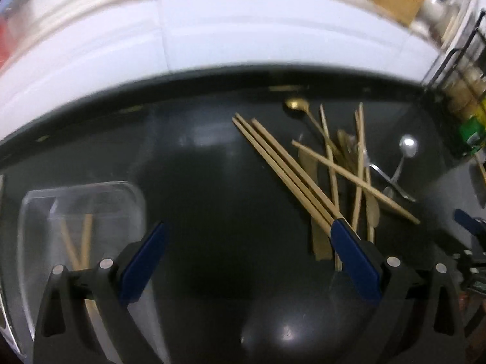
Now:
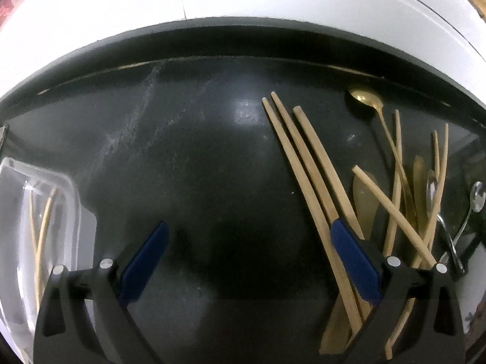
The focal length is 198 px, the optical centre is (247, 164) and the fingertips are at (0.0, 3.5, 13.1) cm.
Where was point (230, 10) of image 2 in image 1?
[200, 63]
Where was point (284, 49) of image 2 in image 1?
[238, 84]
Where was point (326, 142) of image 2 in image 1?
[276, 136]
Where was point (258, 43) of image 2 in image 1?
[221, 83]
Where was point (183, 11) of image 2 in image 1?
[167, 65]
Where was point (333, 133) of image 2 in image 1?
[279, 130]
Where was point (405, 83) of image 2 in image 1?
[325, 85]
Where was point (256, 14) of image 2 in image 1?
[218, 64]
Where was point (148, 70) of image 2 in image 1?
[146, 111]
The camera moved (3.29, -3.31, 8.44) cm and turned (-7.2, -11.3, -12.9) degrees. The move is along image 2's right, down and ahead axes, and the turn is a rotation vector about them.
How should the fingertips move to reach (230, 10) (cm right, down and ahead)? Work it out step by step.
In image 1: (200, 63)
Lens distortion: large, but it has little effect on this depth
Corrected for the turn = (200, 63) rotated by (7.2, 11.3, 12.9) degrees = (265, 27)
Shift in x = 265 − 230 = 35 px
Pixels from centre = 265 − 247 = 18 px
Depth = (focal length × move right − pixels from centre × move ahead) / shift = (198 × 3.29 − 18 × 8.44) / 35 = (651.42 − 151.92) / 35 = 499.5 / 35 = 14.3 cm
Right of the camera ≈ -1.6 cm
Down from the camera ≈ -14.4 cm
Offset = (right, down, depth) − fingertips = (-1.6, -14.4, 14.3) − (0.0, 3.5, 13.1) = (-1.6, -17.9, 1.2) cm
Is that point where the fingertips would close? no
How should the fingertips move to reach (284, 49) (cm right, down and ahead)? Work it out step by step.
In image 1: (238, 84)
Lens distortion: too large to triangulate
Estimated depth ≈ 16.0 cm
Right of the camera ≈ 3.5 cm
Down from the camera ≈ -10.8 cm
Offset = (right, down, depth) − fingertips = (3.5, -10.8, 16.0) − (0.0, 3.5, 13.1) = (3.5, -14.3, 2.9) cm
Is that point where the fingertips would close? no
